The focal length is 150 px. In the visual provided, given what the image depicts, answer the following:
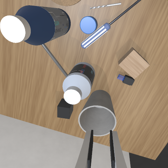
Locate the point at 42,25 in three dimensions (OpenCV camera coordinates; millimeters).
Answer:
(-55, -79, 211)

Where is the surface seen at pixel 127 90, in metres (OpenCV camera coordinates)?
(0.111, 0.017, 0.368)

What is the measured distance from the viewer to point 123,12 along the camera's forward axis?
0.289 meters

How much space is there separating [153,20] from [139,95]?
175mm

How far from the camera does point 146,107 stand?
37.9 centimetres

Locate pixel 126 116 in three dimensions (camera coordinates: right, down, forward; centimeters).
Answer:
(11.6, 8.9, 40.1)

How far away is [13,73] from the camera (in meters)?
0.402

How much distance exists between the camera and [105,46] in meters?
0.332

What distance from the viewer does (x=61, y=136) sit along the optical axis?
2.280 feet

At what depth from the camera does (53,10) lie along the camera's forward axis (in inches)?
10.24

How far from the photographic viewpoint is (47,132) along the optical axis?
27.47 inches

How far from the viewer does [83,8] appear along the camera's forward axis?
1.011 ft

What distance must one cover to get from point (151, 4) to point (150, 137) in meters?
0.344

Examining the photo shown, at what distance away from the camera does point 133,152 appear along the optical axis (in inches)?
17.73
